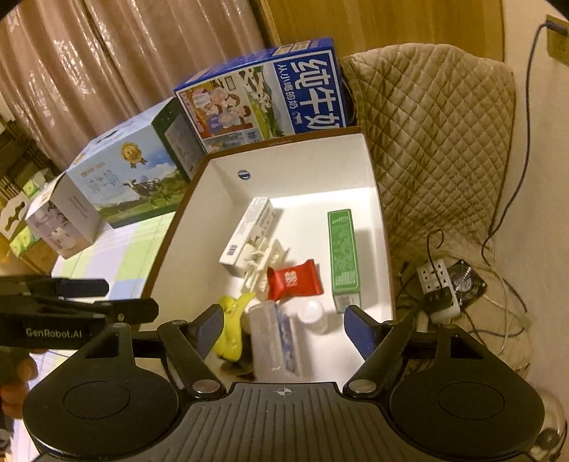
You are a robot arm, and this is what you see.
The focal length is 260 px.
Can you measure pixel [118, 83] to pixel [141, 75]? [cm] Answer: I'd say 13.5 cm.
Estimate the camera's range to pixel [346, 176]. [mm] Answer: Close to 400 mm.
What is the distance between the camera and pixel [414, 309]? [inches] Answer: Maybe 21.9 in.
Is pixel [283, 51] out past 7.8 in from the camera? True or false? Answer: True
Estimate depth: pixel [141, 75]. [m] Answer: It's about 1.040 m away.
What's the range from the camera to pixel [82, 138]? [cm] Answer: It's roughly 125.0 cm from the lens.
